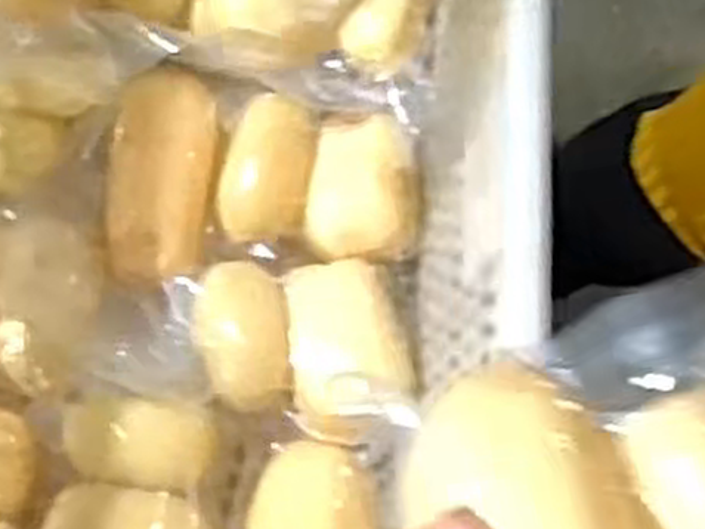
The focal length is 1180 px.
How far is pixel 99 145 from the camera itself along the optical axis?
864 millimetres

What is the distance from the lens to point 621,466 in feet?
1.199

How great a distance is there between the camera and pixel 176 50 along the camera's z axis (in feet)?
2.707

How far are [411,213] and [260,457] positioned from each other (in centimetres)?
20.5

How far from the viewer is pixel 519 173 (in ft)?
2.034

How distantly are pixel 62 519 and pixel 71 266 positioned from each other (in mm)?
171

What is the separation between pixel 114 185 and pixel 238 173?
91 millimetres

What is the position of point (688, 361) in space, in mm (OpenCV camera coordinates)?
(102, 29, 389)

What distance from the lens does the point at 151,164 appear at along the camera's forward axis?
2.745 ft

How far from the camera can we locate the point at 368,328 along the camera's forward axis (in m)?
0.804

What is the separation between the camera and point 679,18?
148.4cm

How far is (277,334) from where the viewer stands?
0.823 metres

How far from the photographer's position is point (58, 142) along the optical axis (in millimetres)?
842

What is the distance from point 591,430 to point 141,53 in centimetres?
54.9

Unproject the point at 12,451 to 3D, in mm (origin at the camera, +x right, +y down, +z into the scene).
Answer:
(-226, 125, 773)

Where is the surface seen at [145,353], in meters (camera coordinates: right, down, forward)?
(-0.140, 0.061, 0.795)

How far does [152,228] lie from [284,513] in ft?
0.705
